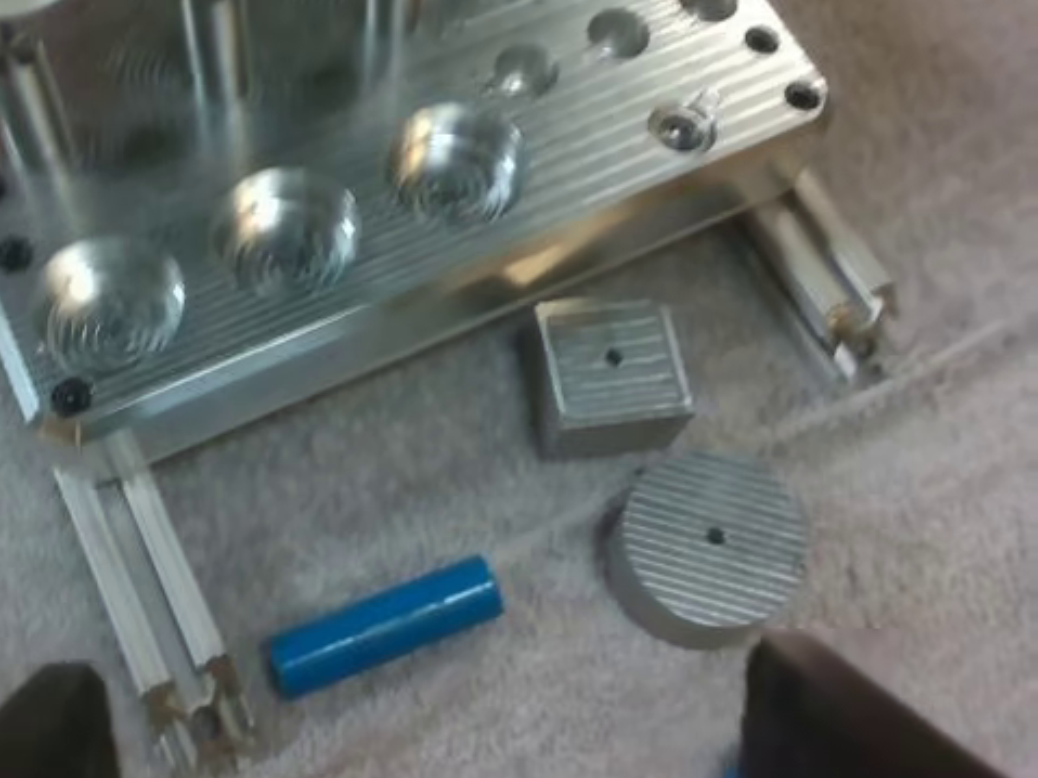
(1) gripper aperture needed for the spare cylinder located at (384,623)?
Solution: 2 cm
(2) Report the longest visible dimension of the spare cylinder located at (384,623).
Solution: 7 cm
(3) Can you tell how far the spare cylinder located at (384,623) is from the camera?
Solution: 36 cm
